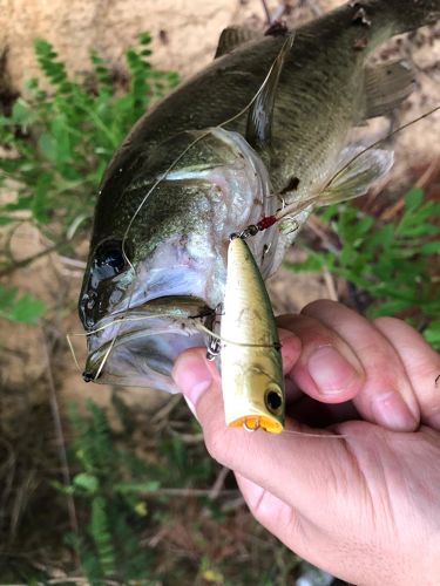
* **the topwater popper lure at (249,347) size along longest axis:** 6 cm
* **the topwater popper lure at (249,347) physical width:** 2 cm
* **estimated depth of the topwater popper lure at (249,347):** 27 cm
